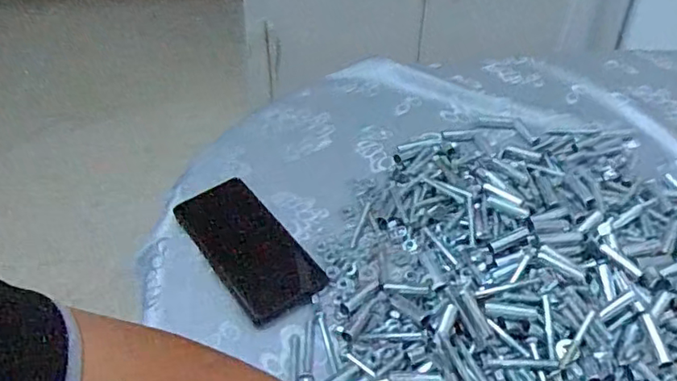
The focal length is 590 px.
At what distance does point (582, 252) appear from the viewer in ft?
1.664

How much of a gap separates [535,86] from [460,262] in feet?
0.990

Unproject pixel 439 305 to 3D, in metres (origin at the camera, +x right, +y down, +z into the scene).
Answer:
(0.082, 0.093, 0.476)

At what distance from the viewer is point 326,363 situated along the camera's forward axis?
18.35 inches

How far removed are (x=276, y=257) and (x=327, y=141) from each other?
0.568ft

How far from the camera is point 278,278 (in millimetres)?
524

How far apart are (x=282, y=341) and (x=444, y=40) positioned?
1.151 m

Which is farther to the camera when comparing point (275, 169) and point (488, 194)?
point (275, 169)

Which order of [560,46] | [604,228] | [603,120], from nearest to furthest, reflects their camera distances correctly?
[604,228], [603,120], [560,46]

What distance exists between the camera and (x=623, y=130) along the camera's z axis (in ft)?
2.186

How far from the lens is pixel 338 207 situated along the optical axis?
22.82 inches

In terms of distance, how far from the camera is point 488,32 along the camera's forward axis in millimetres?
1458

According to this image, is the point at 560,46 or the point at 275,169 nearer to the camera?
the point at 275,169

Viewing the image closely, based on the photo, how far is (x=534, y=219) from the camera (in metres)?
0.537

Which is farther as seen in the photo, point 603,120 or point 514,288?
point 603,120

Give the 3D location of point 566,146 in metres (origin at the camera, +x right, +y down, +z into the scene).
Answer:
(0.246, -0.047, 0.637)

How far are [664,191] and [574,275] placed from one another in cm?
18.0

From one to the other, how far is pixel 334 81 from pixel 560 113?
0.882 ft

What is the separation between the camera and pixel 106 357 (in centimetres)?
30.4

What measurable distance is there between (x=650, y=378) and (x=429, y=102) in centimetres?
38.4

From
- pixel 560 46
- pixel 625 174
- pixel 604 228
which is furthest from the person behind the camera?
pixel 560 46

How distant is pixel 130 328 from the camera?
0.331 m

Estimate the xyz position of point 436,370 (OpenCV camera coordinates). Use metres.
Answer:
(0.073, 0.135, 0.443)
